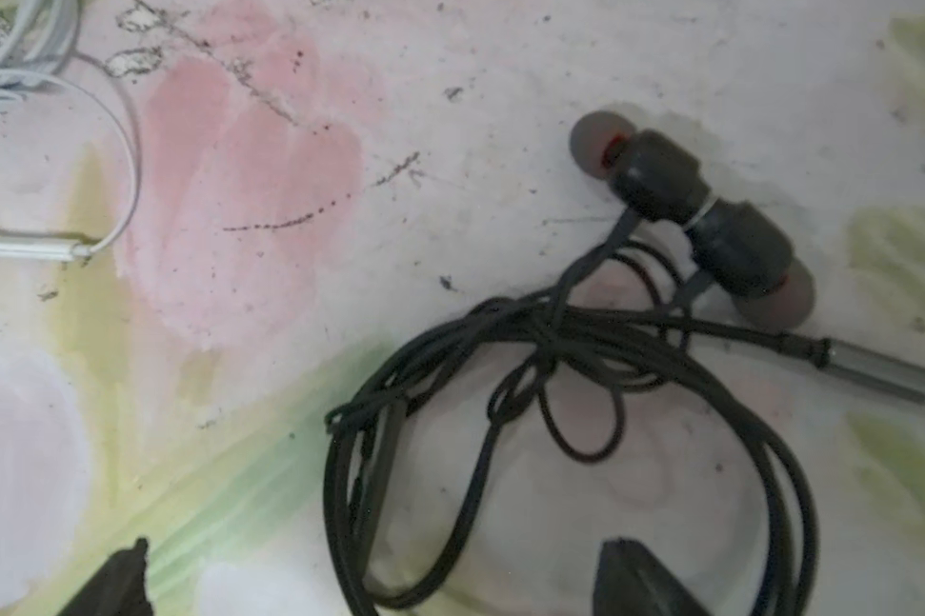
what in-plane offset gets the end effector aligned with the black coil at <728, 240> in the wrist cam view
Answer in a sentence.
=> The sideways and vertical offset from the gripper's axis to the black coil at <728, 240> is 5.7 centimeters right and 3.8 centimeters up.
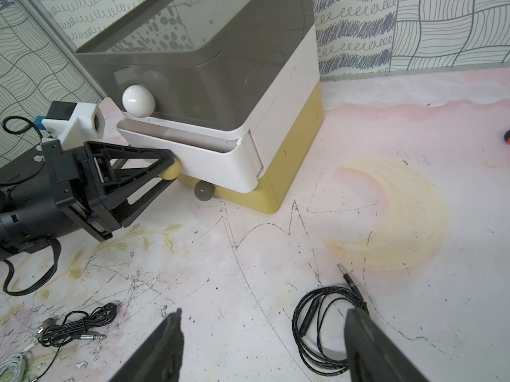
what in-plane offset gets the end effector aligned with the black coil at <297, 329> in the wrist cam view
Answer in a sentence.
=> The sideways and vertical offset from the gripper's axis to the black coil at <297, 329> is 3.3 centimeters right and 14.0 centimeters down.
